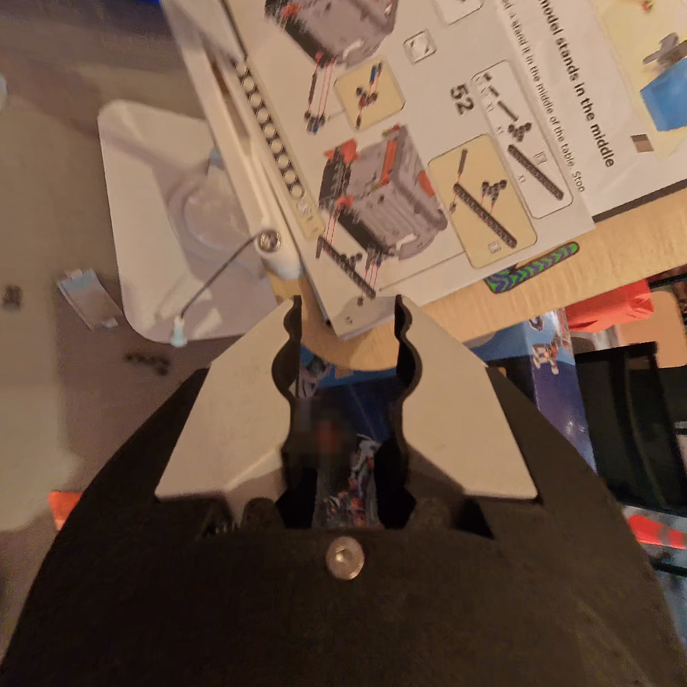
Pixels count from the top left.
Estimate the distance from the camera to the light wood-grain board near <656, 235>. (Unit: inches) Answer in a sentence.

Looking through the camera, the light wood-grain board near <656, 235> is about 6 in away.

How much distance separates the camera from pixel <355, 249> (inches)? Answer in a sentence.

From the lens, pixel <355, 249> is about 6 in away.

Give me the depth of pixel <323, 507>. (Unit: inches) Answer in a sentence.

The photo places pixel <323, 507> at a depth of 10 in.

